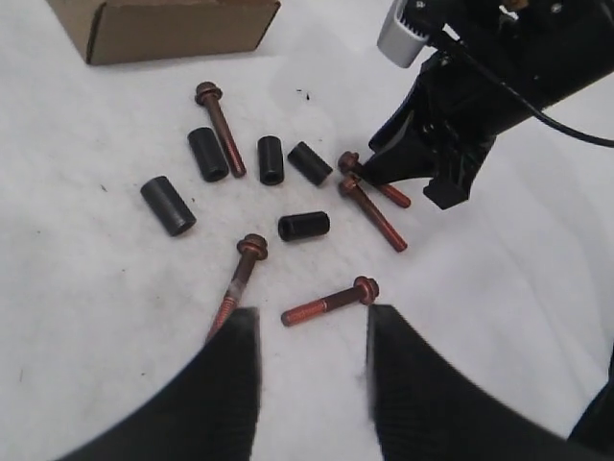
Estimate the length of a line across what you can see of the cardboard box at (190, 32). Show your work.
Actual size ≈ 14.7 cm
Edges: (67, 32), (265, 32)
Apparent size = 265 − 67 = 198 px
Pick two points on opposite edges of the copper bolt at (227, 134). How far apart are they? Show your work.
Actual size ≈ 6.9 cm
Edges: (202, 84), (246, 170)
Apparent size = √((246 − 202)² + (170 − 84)²) = 97 px
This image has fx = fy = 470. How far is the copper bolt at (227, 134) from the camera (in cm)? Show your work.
Distance from the camera = focal length × actual size ÷ apparent size = 470 × 6.9 ÷ 97 = 33.4 cm
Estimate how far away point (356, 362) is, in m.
0.299
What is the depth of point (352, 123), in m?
0.419
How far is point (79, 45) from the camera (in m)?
0.310
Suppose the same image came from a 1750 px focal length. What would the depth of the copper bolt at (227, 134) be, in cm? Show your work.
Distance from the camera = focal length × actual size ÷ apparent size = 1750 × 6.9 ÷ 97 = 124.5 cm
